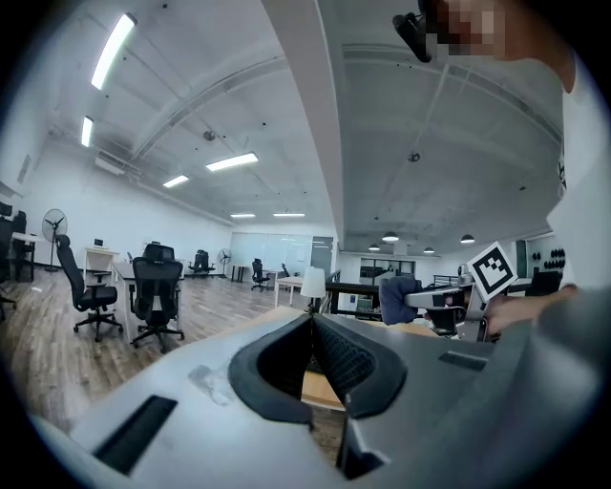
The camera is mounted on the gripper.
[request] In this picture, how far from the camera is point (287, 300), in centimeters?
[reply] Roughly 409.9 cm.
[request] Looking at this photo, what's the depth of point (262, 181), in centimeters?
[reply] Roughly 399.2 cm.
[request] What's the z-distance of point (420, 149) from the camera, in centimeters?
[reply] Estimated at 208.9 cm.
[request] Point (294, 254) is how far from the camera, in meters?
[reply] 5.861 m, roughly.
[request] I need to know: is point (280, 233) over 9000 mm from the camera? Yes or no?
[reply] no
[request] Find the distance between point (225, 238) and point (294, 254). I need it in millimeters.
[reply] I get 3347 mm.
